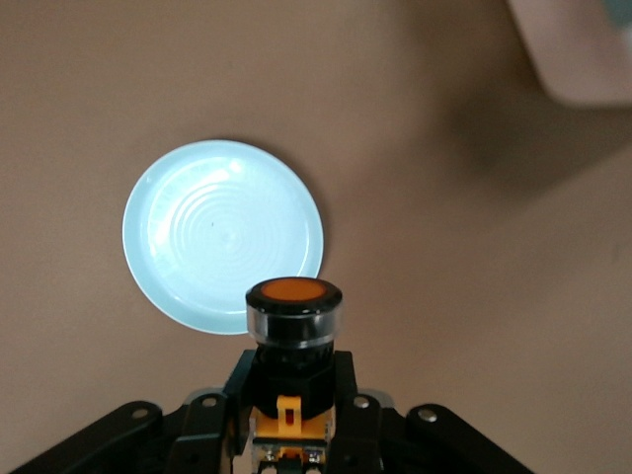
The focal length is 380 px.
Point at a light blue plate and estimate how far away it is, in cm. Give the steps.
Pixel: (220, 219)
Endpoints: (143, 291), (293, 173)
Apparent size = √((293 − 143)² + (291 − 173)²) = 191 px
True size ≈ 18.4 cm
Distance from the camera = focal length × true size ÷ apparent size = 380 × 18.4 ÷ 191 = 36.6 cm
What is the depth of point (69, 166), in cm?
35.1
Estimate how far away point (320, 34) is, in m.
0.329
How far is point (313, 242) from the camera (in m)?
0.364
